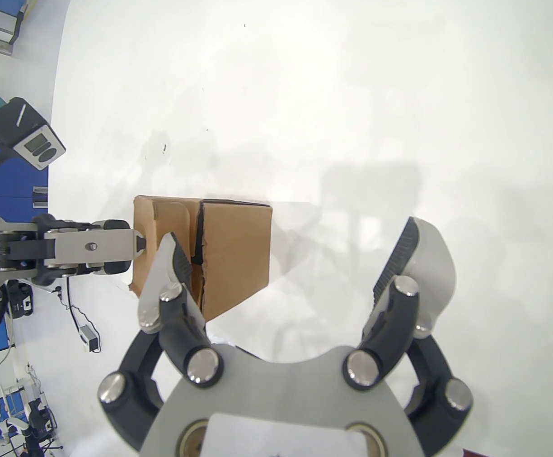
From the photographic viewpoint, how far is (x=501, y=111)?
11.9cm

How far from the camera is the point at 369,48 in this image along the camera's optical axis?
0.152 meters

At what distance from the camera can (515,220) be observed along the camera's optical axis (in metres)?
0.120

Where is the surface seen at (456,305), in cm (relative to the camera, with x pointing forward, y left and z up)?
(13.8, -12.0, -5.1)

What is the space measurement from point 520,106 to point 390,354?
0.165 m

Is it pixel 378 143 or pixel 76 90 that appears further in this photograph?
pixel 76 90

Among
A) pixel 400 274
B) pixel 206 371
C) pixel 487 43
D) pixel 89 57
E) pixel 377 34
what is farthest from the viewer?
pixel 89 57

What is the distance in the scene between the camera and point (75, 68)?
0.429 m

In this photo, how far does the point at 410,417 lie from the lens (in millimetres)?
63

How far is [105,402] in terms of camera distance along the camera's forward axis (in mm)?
60

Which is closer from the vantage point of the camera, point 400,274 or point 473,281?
point 400,274

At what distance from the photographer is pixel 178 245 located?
0.108 m

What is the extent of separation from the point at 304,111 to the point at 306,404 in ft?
0.633

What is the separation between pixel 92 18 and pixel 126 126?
30.7 cm

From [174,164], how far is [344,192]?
213mm

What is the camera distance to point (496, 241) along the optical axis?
126 mm

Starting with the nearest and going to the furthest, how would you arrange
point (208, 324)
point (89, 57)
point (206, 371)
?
point (206, 371) < point (208, 324) < point (89, 57)

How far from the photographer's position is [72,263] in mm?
139

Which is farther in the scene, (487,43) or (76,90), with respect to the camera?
(76,90)

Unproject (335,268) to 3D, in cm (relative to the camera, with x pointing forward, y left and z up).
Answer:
(17.7, -5.0, -3.2)

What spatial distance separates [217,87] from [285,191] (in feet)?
0.472

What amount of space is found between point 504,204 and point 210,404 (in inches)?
7.06

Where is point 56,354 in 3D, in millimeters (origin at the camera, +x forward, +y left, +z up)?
(2624, 2841, -1643)
